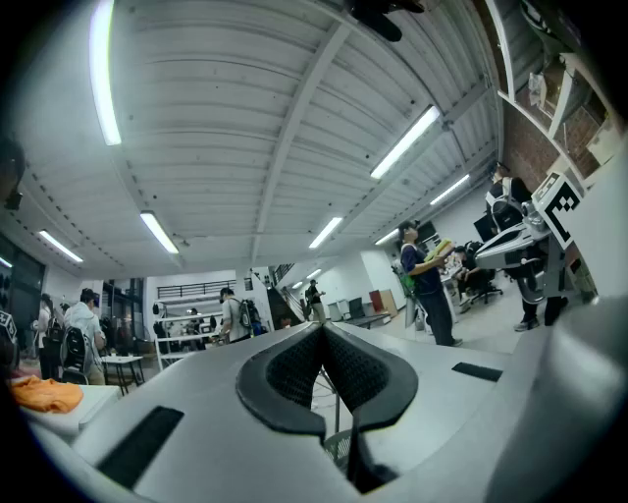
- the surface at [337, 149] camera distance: 1.8 m
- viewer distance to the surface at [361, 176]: 2.4 m
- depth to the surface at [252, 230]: 2.9 m
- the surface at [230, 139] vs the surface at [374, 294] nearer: the surface at [230, 139]
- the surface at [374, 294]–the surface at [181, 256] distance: 5.5 m
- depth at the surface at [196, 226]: 2.2 m
